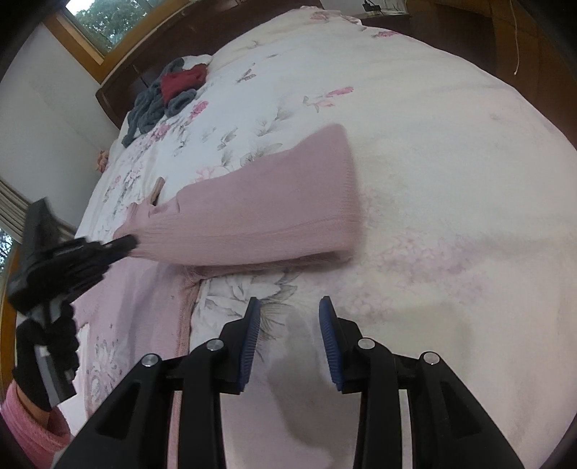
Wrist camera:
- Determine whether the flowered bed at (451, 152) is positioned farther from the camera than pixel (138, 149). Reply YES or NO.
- NO
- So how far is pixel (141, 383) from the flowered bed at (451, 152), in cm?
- The actual distance between pixel (141, 383) and the flowered bed at (451, 152) is close to 25.9 centimetres.
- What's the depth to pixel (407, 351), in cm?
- The estimated depth of pixel (407, 351) from the camera is 11.5 centimetres.
